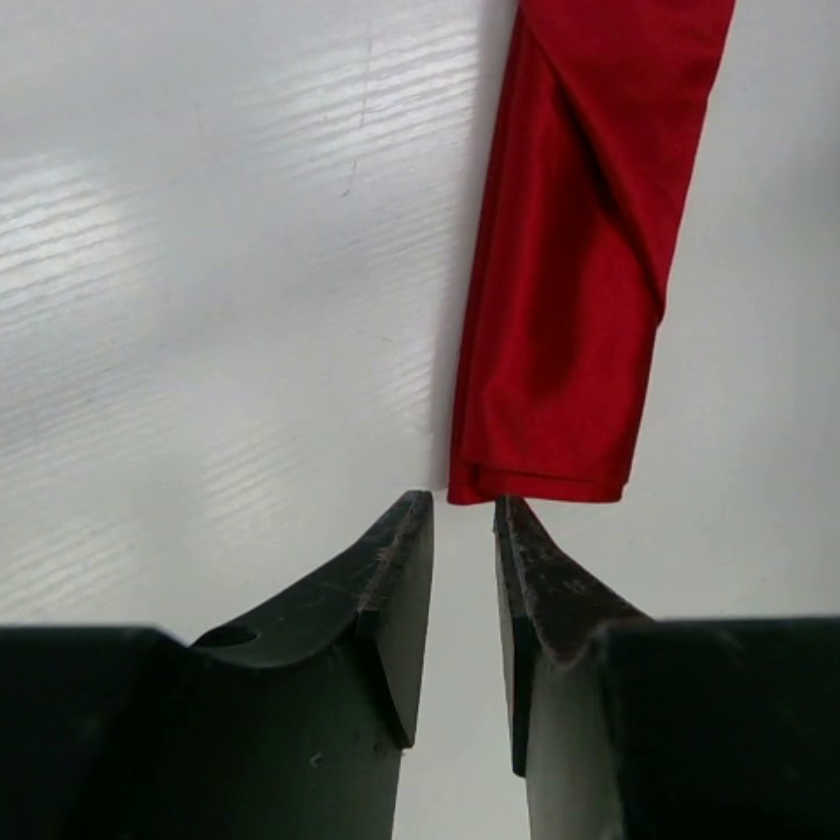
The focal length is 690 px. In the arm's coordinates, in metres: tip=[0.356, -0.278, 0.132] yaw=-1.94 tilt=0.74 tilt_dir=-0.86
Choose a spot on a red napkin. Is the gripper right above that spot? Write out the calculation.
Red napkin: at (611, 77)
Spot straight below the gripper: (347, 401)
Gap right in the picture ≈ 0.093 m
Gap up in the picture ≈ 0.112 m
Picture right, in the arm's axes = (cos(yaw), sin(yaw)) = (cos(-1.94), sin(-1.94)) = (-0.361, -0.933)
Picture up, in the arm's axes = (-sin(yaw), cos(yaw)) = (0.933, -0.361)
Move = gap right · picture right + gap up · picture up = 0.093 · (-0.361, -0.933) + 0.112 · (0.933, -0.361) = (0.071, -0.127) m
New position = tip + move = (0.356, -0.278) + (0.071, -0.127) = (0.427, -0.405) m
Length of the move = √(0.071² + (-0.127)²) = 0.145 m
Lined up (within 0.02 m)? 0.145 ≥ 0.02, so no
